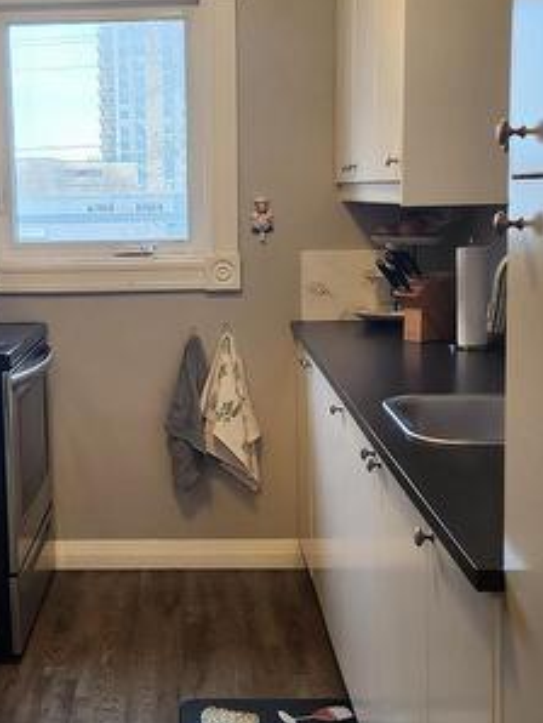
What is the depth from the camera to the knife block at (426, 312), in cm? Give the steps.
Edge pixels: (428, 274), (428, 343)
True size across the view ≈ 21.4 cm
Apparent size = 343 - 274 = 69 px
Focal length ≈ 1000 px
Depth = focal length × true size / apparent size = 1000 × 21.4 / 69 = 310.1 cm
